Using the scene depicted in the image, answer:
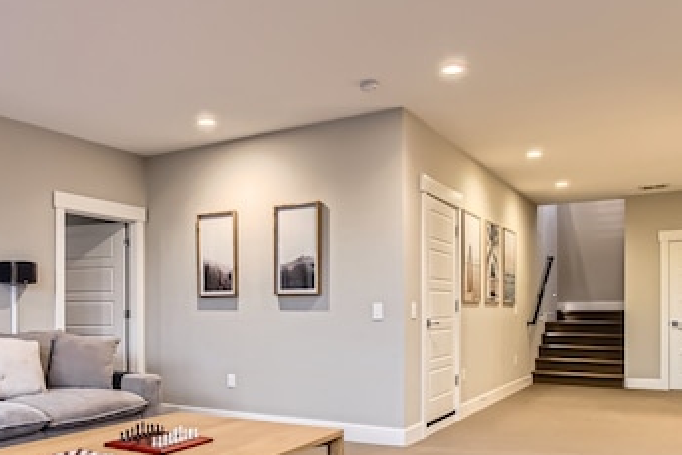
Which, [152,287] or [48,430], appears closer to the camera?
[48,430]

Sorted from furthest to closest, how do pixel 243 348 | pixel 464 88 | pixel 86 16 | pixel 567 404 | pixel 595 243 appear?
pixel 595 243 > pixel 567 404 > pixel 243 348 > pixel 464 88 > pixel 86 16

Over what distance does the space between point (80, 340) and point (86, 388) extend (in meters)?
0.40

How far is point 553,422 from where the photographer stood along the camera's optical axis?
5.92 meters

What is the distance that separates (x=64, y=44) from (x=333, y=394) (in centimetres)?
314

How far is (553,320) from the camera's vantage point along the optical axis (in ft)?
35.8

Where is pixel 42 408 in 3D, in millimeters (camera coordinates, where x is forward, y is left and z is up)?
(3696, 1875, -1132)

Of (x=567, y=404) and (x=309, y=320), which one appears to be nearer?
(x=309, y=320)

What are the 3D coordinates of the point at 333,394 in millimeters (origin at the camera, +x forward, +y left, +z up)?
(4976, 68, -1341)

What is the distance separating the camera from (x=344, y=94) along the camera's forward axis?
4613mm

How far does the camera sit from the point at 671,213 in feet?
28.8

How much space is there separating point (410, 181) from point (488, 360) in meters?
2.89

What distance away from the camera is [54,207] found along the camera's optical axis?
16.8ft

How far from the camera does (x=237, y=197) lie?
18.3ft

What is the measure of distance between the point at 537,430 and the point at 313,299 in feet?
7.41

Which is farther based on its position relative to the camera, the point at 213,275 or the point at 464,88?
the point at 213,275

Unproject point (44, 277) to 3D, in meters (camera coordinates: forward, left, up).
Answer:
(4.96, 2.44, -0.40)

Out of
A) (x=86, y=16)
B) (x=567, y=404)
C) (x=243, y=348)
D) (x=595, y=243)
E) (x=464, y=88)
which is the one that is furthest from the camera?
(x=595, y=243)

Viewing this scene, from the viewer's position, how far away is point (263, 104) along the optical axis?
4743 millimetres

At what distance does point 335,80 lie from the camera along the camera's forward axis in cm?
434

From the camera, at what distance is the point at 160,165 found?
19.8 feet

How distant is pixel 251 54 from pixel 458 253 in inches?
119

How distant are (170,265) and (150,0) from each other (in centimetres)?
315
